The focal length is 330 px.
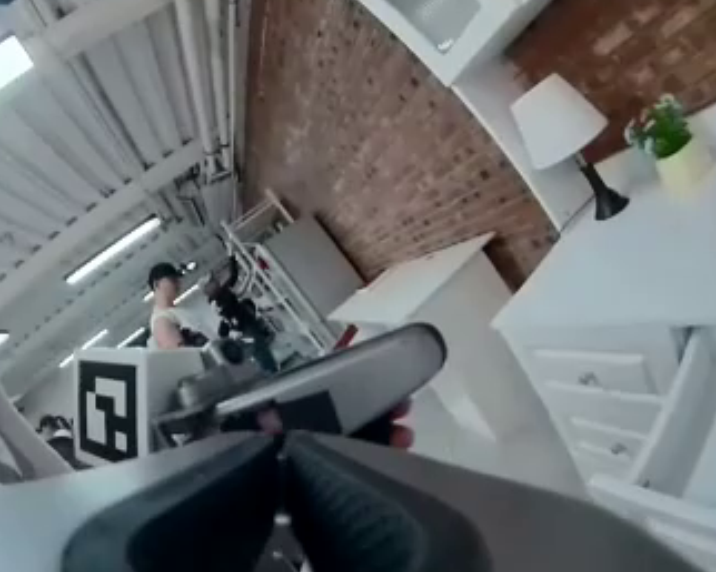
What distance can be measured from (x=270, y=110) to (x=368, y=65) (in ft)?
3.925

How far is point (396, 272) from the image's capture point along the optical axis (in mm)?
2157

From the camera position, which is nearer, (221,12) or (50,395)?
(221,12)

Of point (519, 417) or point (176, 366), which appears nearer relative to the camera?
point (176, 366)

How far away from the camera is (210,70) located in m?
1.813

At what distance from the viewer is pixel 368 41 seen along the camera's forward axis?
1264 mm

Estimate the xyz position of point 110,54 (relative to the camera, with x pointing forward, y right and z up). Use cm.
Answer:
(143.2, -147.0, 146.2)

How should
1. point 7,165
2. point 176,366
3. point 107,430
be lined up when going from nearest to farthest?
point 107,430 < point 176,366 < point 7,165

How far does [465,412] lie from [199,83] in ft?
7.961

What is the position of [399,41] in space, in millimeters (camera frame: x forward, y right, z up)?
(1166, 205, 958)

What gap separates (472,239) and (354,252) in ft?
4.415

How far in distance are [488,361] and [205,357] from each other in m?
1.421

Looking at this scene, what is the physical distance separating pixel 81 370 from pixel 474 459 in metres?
1.595

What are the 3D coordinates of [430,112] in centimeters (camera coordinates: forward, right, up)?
(133.2, 32.6, 71.7)

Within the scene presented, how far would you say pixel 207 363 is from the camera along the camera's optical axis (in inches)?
7.48

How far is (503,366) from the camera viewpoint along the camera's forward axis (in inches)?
57.27

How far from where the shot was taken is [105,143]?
80.35 inches

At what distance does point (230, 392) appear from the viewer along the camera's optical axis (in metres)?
0.166

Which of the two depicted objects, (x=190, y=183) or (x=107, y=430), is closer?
(x=107, y=430)

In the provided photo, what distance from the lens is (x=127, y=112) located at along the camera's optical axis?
77.67 inches

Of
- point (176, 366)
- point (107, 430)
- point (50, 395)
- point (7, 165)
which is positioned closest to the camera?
point (107, 430)

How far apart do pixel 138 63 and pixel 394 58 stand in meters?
1.757

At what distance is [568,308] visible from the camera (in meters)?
0.636
